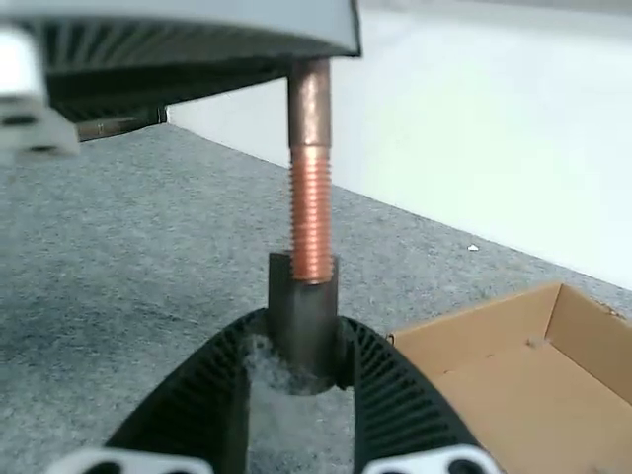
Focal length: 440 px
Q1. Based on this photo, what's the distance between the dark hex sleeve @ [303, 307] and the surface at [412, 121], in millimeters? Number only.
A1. 429

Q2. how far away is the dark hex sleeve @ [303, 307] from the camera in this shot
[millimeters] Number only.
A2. 105

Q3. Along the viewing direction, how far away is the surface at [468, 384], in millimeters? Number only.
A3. 290

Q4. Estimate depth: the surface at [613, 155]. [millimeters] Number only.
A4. 394

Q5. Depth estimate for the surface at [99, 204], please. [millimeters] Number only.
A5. 479

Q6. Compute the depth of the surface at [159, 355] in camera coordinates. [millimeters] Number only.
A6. 296

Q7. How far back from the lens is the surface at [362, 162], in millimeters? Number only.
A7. 552

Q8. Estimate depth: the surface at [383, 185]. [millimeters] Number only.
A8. 544

